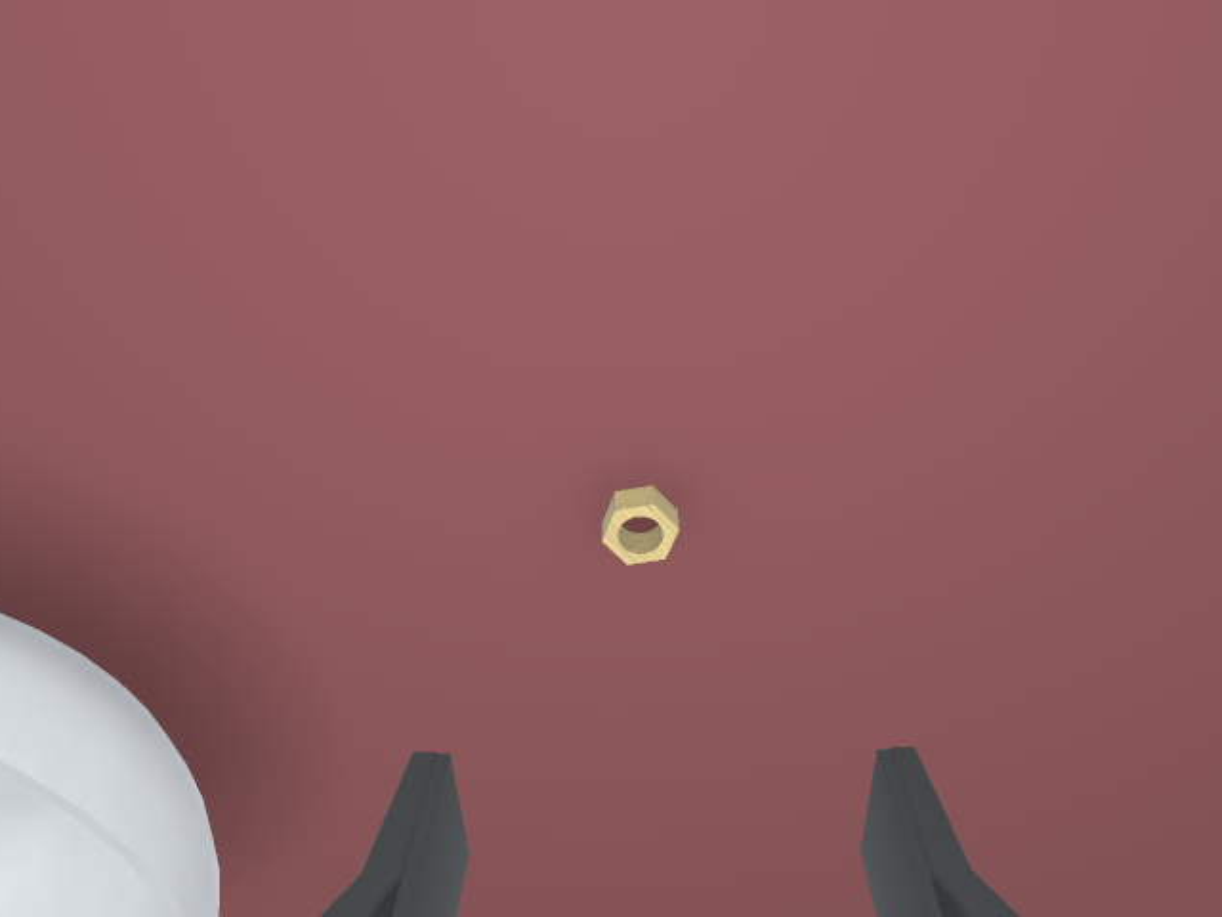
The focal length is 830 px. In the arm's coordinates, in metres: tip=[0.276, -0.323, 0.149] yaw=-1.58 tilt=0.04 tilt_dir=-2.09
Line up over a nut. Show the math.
Nut: at (640, 541)
Spot straight below the gripper: (647, 498)
Error right in the picture ≈ -0.002 m
Error up in the picture ≈ -0.010 m
Picture right, in the arm's axes = (cos(yaw), sin(yaw)) = (cos(-1.58), sin(-1.58)) = (-0.009, -1.000)
Picture up, in the arm's axes = (-sin(yaw), cos(yaw)) = (1.000, -0.009)
Move = error right * picture right + error up * picture up = -0.002 * (-0.009, -1.000) + (-0.010) * (1.000, -0.009) = (-0.010, 0.002) m
Goal = tip + move = (0.276, -0.323) + (-0.010, 0.002) = (0.266, -0.321) m
Length of the move = sqrt((-0.010)^2 + 0.002^2) = 0.010 m
Lined up to begin with (within 0.02 m)? 0.010 < 0.02, so yes
